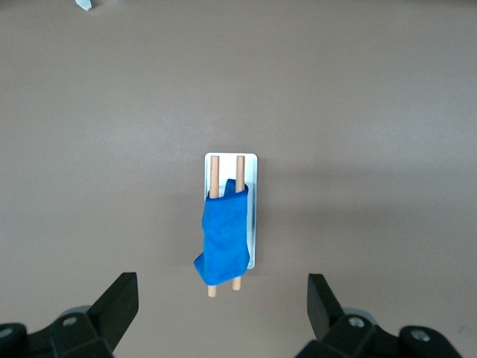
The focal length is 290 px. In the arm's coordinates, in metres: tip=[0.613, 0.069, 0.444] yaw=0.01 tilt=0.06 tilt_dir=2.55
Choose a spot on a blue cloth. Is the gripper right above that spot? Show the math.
Blue cloth: at (224, 259)
Where the gripper would land: (244, 207)
Error right in the image ≈ -0.035 m
Error up in the image ≈ -0.085 m
Image right, in the arm's axes = (cos(yaw), sin(yaw)) = (cos(0.01), sin(0.01)) = (1.000, 0.010)
Image up, in the arm's axes = (-sin(yaw), cos(yaw)) = (-0.010, 1.000)
Move = error right * image right + error up * image up = -0.035 * (1.000, 0.010) + (-0.085) * (-0.010, 1.000) = (-0.034, -0.085) m
Goal = tip + move = (0.613, 0.069) + (-0.034, -0.085) = (0.579, -0.016) m
Length of the move = sqrt((-0.034)^2 + (-0.085)^2) = 0.092 m
Lined up (within 0.02 m)? 0.092 >= 0.02, so no
